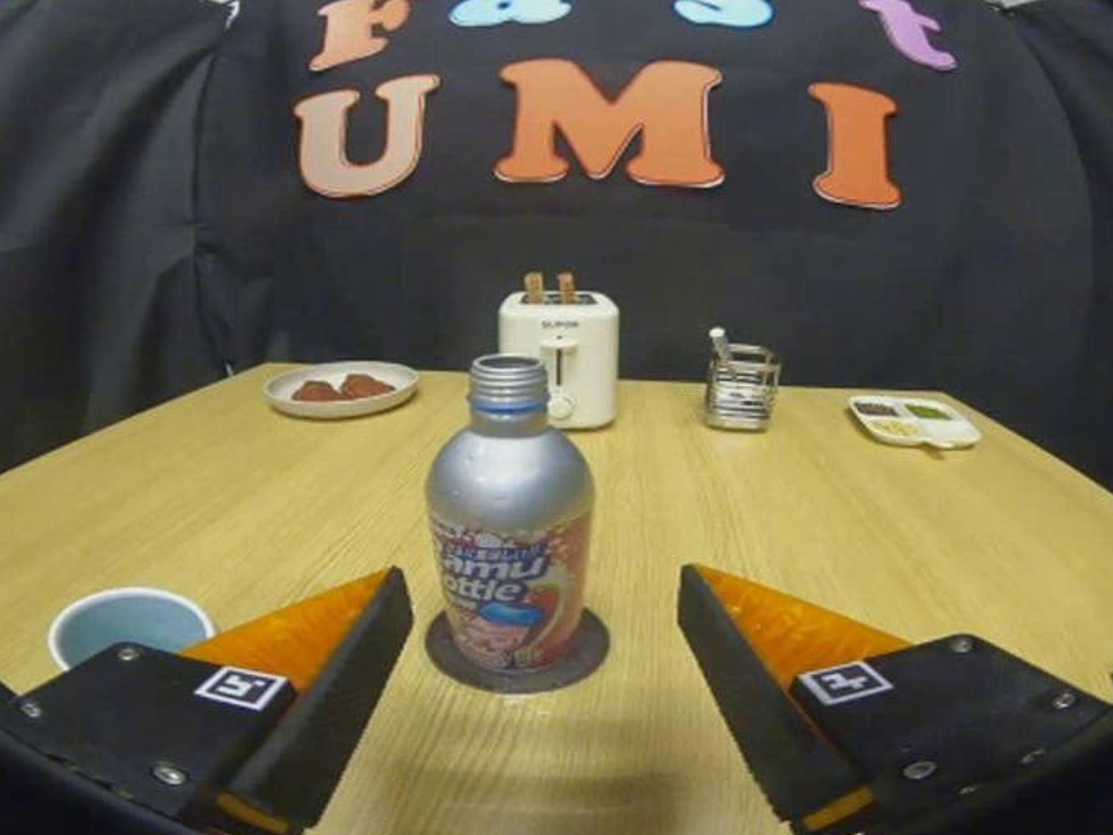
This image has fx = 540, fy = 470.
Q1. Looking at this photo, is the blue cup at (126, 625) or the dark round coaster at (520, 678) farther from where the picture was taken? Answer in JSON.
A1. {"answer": "dark round coaster"}

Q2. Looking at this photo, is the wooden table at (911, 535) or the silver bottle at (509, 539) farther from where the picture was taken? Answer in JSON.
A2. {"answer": "wooden table"}

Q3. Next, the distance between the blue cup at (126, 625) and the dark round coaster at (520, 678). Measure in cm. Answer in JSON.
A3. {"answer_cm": 19.1}

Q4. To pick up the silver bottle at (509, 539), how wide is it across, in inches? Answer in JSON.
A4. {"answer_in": 2.5}

